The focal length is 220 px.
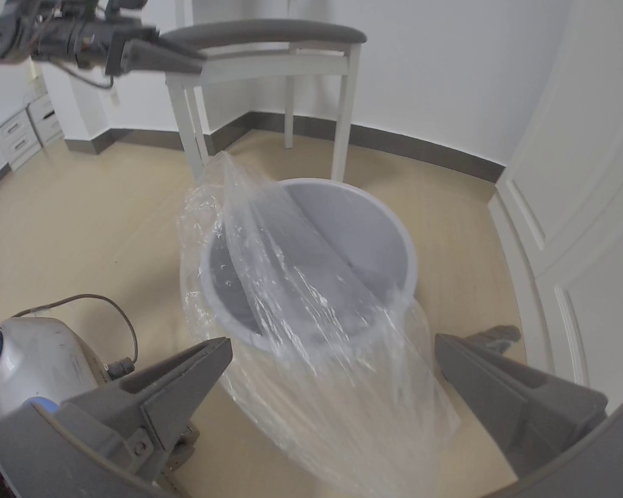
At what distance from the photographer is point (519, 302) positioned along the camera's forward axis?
0.414m

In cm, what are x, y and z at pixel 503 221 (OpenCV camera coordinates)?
(61.0, -7.7, 54.5)

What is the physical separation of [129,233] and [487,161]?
4.314 feet

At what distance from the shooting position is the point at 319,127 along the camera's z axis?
85.7 cm

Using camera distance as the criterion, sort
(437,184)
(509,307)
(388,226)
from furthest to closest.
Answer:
1. (437,184)
2. (509,307)
3. (388,226)

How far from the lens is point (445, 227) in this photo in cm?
58.5

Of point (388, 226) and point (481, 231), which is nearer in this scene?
point (388, 226)

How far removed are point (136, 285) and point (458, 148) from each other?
1.156 m

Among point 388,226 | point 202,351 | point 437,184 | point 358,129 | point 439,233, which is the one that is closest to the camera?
point 202,351

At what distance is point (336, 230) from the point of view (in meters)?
0.310

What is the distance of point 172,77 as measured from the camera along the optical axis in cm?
24.6

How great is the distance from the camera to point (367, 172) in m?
0.745

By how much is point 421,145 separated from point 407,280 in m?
0.807

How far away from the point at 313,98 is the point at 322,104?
1.68 inches

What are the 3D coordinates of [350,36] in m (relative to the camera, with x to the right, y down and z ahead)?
(0.061, -0.378, 0.283)

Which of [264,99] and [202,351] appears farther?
[264,99]

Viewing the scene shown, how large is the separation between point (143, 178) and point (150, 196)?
0.497 ft

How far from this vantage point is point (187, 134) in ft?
1.080

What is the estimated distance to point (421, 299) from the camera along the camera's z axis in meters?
0.446

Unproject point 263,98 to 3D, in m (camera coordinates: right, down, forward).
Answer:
(-0.221, -0.651, 0.825)

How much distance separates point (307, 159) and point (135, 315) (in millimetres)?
719

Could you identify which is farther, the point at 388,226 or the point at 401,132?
the point at 401,132

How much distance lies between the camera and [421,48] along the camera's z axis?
49.9 centimetres
